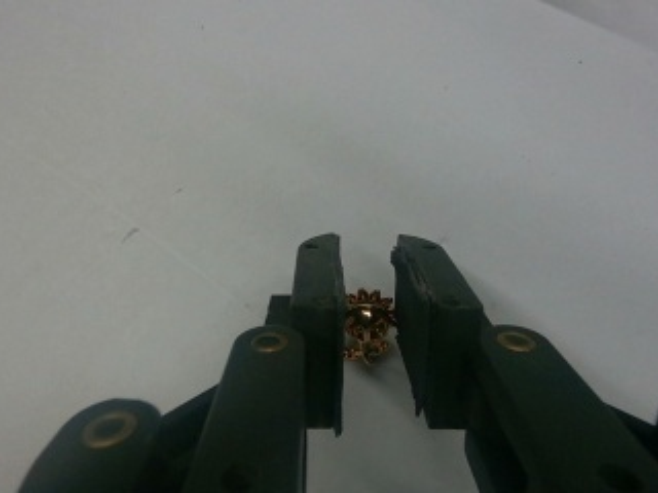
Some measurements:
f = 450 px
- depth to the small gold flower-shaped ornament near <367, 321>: 3.8 in
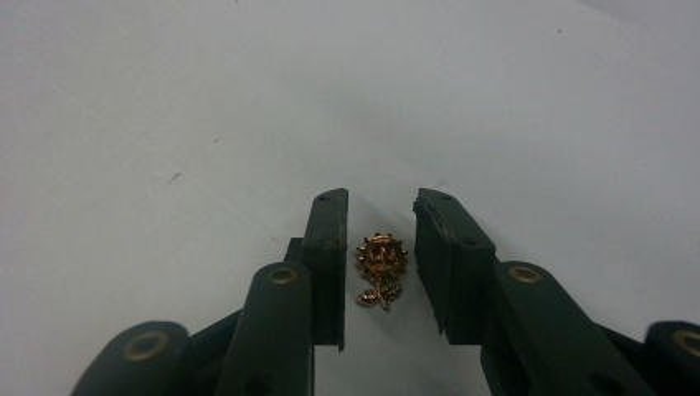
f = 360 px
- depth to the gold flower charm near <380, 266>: 4.2 in
